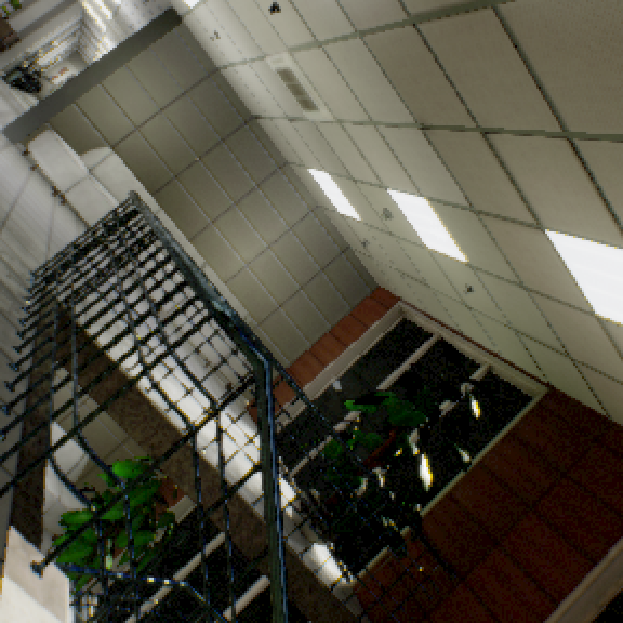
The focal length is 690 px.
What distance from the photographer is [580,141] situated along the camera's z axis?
4.20m

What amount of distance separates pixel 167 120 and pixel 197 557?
665cm

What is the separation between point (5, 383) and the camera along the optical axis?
3.26 meters

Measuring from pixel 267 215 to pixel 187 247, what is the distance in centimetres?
151

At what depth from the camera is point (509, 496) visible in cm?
795

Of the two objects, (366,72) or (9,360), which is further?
(366,72)

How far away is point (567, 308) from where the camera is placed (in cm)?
642

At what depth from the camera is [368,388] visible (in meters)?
11.3

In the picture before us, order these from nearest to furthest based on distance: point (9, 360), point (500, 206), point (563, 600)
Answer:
point (9, 360), point (500, 206), point (563, 600)

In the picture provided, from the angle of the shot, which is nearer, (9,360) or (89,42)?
(9,360)

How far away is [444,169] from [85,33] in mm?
23677

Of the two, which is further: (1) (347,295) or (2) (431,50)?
(1) (347,295)

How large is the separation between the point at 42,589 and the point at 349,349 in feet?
32.5

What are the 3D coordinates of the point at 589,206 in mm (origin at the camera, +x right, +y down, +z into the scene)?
(1930, -755, 4724)

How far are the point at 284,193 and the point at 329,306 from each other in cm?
230

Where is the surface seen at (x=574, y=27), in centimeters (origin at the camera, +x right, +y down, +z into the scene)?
(139, -151, 344)

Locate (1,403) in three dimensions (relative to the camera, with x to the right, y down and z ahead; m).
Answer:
(-1.31, 0.36, 3.06)

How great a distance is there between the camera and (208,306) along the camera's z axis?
7.96 feet

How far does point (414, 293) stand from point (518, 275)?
4.34 m

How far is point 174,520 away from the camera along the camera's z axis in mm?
10934

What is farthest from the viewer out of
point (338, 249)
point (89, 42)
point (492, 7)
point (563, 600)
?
point (89, 42)

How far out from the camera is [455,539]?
8.00 metres

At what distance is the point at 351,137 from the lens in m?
7.91
